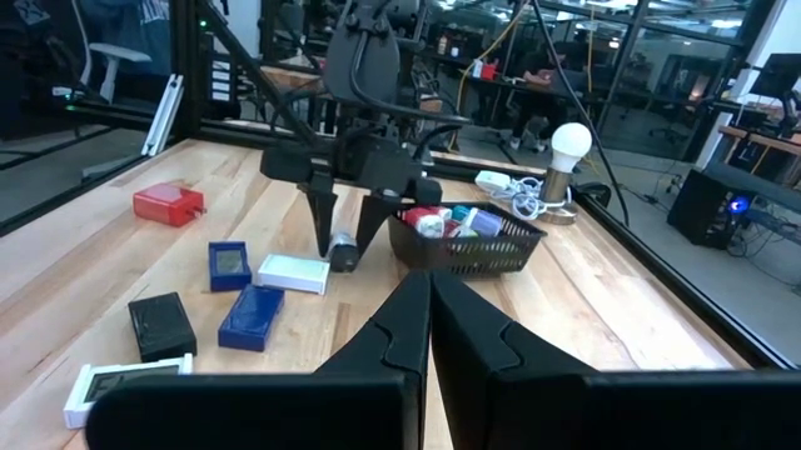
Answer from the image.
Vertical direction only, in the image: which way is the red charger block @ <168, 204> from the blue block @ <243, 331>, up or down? up
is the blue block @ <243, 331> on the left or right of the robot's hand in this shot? left
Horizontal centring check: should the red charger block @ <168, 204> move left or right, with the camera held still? right
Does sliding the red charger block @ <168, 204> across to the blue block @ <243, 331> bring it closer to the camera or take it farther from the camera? closer
